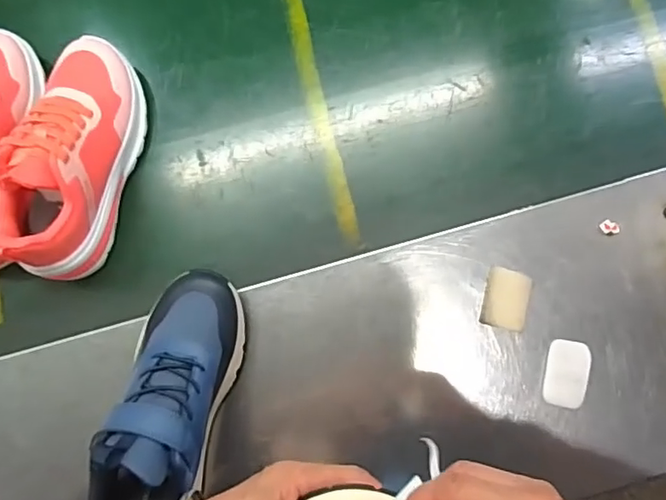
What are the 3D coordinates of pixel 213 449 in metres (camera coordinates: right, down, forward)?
(-0.110, 0.185, 0.520)

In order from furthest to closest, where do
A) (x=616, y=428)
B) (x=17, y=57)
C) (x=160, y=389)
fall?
(x=17, y=57)
(x=616, y=428)
(x=160, y=389)

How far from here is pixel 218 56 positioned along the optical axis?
0.567m

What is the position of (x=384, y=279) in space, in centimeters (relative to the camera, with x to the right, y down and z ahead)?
(4.8, 2.7, 51.0)

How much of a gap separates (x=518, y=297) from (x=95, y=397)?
0.397 meters

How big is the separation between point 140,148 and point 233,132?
9.0 centimetres

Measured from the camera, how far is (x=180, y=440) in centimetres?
41.2

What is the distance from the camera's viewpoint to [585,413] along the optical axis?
48.4cm

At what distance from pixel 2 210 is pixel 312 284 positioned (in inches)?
10.57

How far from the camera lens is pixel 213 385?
45.6 centimetres

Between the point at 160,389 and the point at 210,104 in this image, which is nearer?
the point at 160,389

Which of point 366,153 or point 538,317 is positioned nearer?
point 538,317

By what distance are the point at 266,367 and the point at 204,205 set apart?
17.1 centimetres

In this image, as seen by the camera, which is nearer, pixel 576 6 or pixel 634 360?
pixel 634 360

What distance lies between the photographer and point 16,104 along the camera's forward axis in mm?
520

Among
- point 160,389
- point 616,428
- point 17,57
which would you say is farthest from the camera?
point 17,57

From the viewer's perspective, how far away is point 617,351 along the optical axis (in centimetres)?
48.9

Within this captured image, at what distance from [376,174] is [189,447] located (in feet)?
0.967

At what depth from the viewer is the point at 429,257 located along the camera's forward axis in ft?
1.668

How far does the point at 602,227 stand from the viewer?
0.496 meters

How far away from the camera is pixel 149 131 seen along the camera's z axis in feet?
1.805

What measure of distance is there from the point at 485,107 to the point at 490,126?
0.069 feet

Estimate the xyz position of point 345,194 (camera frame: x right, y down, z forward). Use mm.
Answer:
(13, -54, 540)
